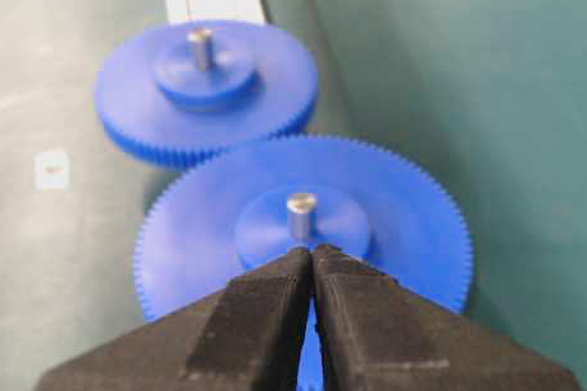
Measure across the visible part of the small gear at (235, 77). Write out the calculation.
Physical span ≈ 12.0 cm
Edges: (100, 120), (310, 54)
Span in pixels = √((310 - 100)² + (120 - 54)²) = 220 px
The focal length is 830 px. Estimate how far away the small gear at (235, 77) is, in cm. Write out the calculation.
Distance = focal length × physical span / span in pixels = 830 × 12.0 / 220 = 45.3 cm
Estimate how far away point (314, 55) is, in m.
0.547
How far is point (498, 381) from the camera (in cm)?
8.2
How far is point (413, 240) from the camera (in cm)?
37.0
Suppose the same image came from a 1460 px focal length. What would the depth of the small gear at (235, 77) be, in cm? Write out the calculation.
Distance = focal length × physical span / span in pixels = 1460 × 12.0 / 220 = 79.6 cm
